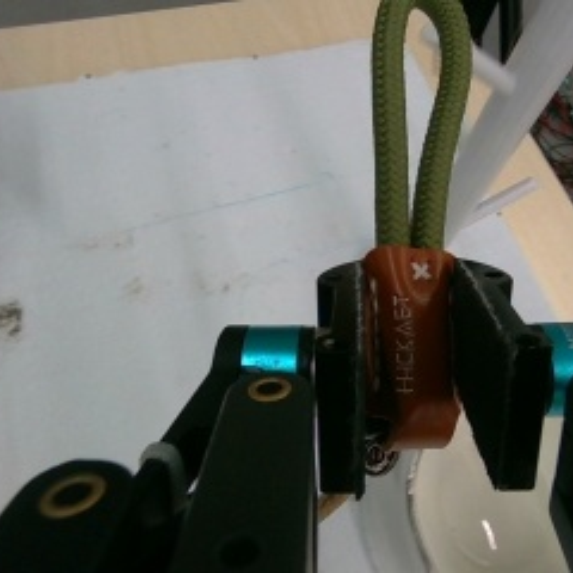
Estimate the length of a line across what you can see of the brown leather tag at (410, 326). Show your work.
Actual size ≈ 3.4 cm
Edge pixels: (408, 246), (415, 446)
Size in the image = √((415 - 408)² + (446 - 246)²) = 200 px
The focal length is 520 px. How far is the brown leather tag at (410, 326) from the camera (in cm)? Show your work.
Depth = focal length × actual size / size in the image = 520 × 3.4 / 200 = 8.8 cm
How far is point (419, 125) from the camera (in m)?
0.42
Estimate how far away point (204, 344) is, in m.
0.32
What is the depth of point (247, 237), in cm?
35.2
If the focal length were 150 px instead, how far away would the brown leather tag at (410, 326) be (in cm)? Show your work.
Depth = focal length × actual size / size in the image = 150 × 3.4 / 200 = 2.5 cm
